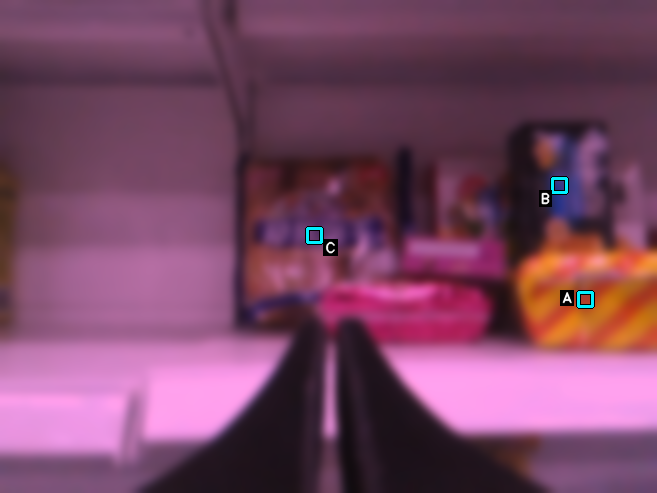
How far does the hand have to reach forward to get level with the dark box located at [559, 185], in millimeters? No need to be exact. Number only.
370
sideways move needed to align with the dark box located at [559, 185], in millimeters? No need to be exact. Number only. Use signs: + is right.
+225
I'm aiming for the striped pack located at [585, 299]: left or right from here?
right
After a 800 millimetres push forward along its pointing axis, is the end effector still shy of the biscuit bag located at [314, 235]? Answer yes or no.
No.
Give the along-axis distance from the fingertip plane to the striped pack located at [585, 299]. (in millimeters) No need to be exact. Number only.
180
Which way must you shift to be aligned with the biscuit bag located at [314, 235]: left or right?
left
